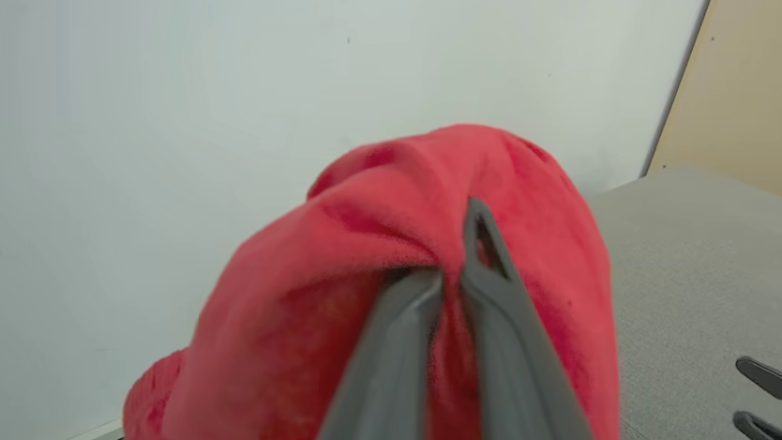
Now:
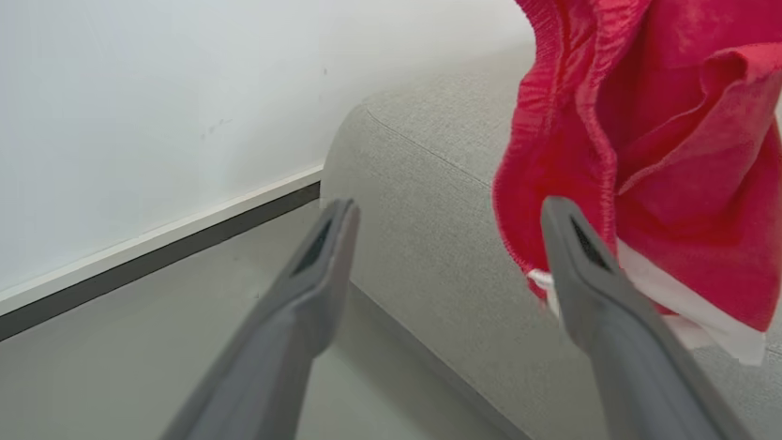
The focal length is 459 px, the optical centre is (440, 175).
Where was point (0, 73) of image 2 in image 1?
[159, 260]
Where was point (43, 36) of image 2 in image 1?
[195, 230]
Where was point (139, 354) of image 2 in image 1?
out of view
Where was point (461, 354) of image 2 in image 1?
out of view
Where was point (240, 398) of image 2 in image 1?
on the gripper
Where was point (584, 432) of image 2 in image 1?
out of view
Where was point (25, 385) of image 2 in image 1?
out of view
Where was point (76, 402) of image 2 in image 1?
out of view
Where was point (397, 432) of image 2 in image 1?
out of view
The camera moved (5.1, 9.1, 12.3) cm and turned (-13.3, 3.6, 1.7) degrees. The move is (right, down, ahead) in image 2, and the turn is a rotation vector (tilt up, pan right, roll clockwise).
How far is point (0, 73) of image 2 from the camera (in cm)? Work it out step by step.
Same point in image 1: (159, 260)
Lens distortion: too large to triangulate
Depth ≈ 44.5 cm
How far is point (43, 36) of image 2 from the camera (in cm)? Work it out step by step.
Same point in image 1: (195, 230)
Lens distortion: too large to triangulate
Depth ≈ 45.9 cm
